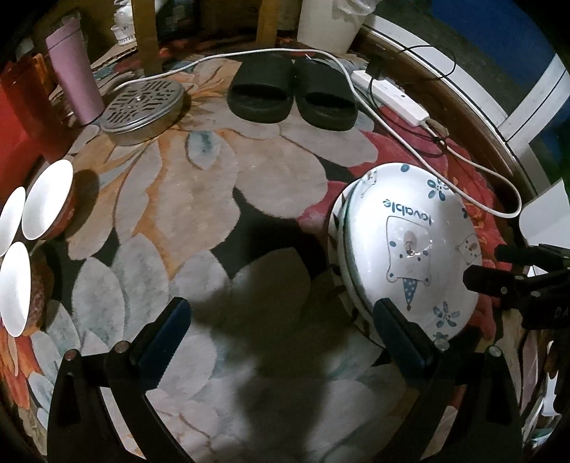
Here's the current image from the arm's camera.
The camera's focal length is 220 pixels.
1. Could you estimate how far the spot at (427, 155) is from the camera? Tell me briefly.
It's roughly 0.321 metres from the lens.
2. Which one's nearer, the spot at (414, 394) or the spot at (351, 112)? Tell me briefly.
It looks like the spot at (414, 394) is nearer.
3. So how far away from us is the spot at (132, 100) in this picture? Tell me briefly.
The spot at (132, 100) sits about 0.220 metres away.
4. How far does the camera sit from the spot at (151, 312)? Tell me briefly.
Around 0.167 metres.
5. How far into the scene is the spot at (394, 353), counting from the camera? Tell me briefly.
0.080 metres or so.
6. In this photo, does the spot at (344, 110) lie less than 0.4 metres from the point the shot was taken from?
yes
